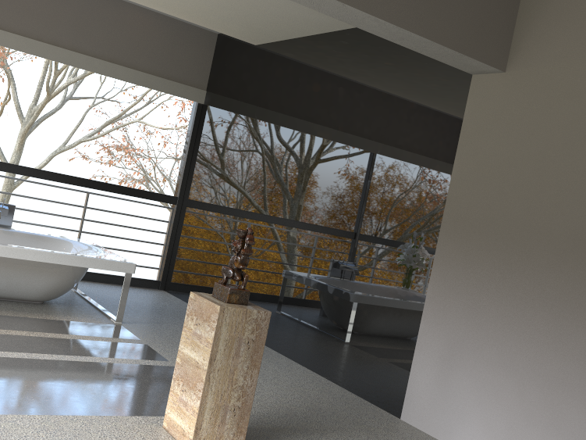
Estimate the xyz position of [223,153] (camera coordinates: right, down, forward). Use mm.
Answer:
(-733, -699, 7266)

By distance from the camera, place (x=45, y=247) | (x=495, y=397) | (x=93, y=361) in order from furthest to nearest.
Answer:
(x=45, y=247)
(x=93, y=361)
(x=495, y=397)

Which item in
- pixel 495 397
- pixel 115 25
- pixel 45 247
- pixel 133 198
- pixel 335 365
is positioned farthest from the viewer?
pixel 133 198

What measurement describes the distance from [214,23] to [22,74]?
3.20 meters

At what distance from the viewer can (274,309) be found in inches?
237

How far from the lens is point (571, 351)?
3.68 metres

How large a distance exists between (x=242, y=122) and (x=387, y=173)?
2383 millimetres

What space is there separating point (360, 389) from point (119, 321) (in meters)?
2.06

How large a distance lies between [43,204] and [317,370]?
4.79 m

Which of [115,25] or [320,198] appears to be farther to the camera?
[115,25]

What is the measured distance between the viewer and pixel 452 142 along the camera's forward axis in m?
4.62

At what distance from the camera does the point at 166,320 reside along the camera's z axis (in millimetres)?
6234

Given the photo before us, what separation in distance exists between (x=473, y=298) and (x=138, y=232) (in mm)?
6206

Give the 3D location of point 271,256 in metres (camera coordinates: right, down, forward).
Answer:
(-0.19, 0.33, 6.18)

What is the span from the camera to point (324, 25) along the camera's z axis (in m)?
5.83

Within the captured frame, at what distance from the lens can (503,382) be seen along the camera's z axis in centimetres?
399

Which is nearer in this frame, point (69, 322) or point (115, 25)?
point (69, 322)

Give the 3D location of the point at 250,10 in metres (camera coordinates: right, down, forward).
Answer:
(-0.36, -1.77, 5.84)

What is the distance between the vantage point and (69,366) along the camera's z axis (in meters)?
4.17

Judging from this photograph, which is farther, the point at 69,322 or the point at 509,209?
the point at 69,322

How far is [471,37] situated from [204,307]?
228cm

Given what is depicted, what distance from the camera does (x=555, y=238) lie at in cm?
386

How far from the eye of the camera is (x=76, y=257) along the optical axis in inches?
213
